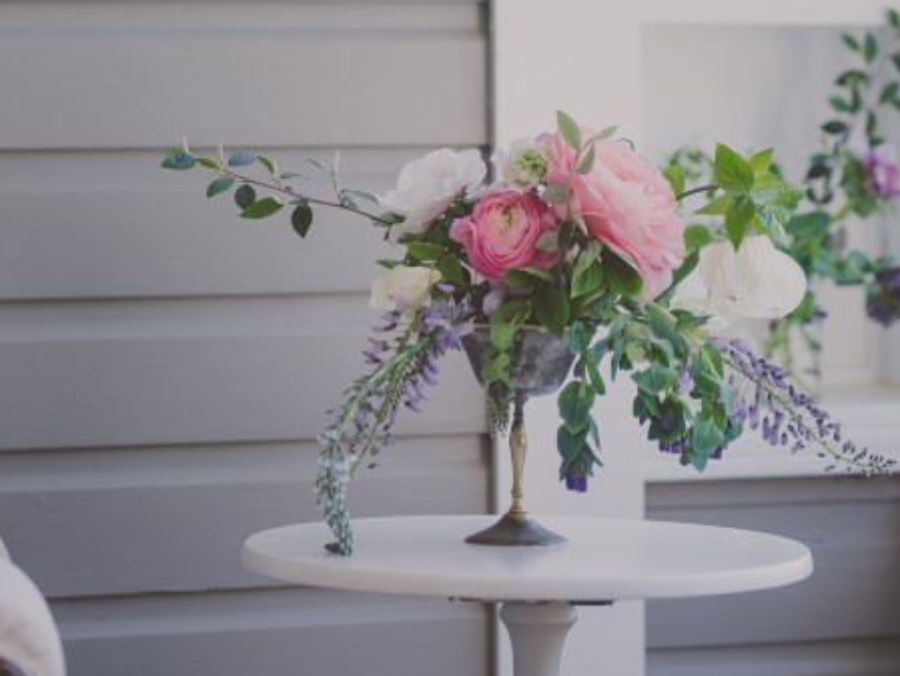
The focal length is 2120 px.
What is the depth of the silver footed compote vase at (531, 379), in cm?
176.8
